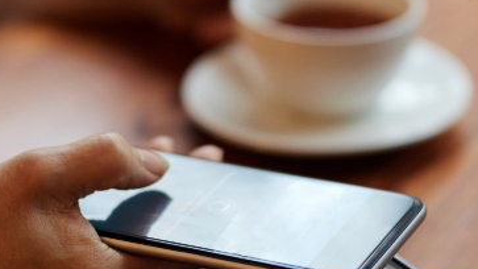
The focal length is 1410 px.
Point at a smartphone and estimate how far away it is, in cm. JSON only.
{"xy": [258, 223], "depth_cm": 55.7}
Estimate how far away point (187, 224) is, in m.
0.556
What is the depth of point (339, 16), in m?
0.752
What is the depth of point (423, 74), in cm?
76.0
